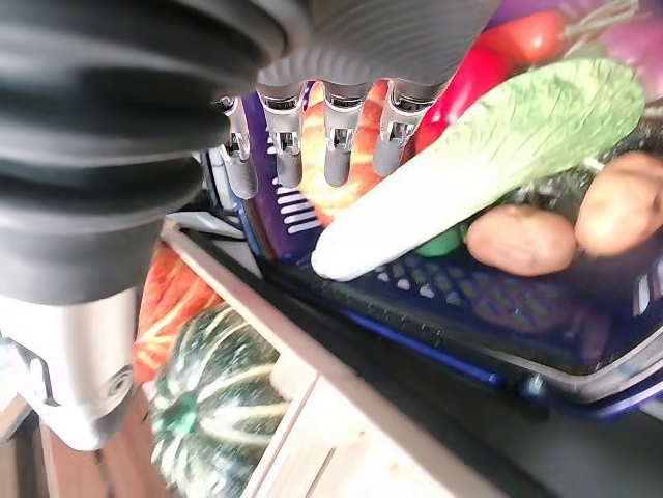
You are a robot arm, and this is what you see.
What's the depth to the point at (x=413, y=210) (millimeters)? approx. 311 mm
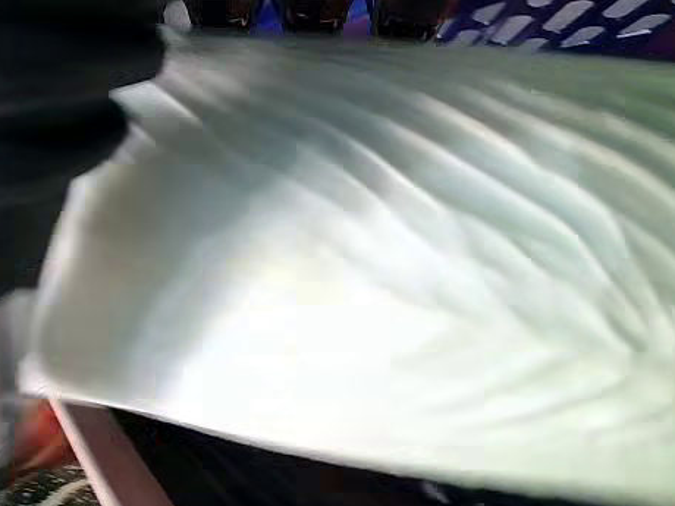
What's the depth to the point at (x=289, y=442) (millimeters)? approx. 96 mm
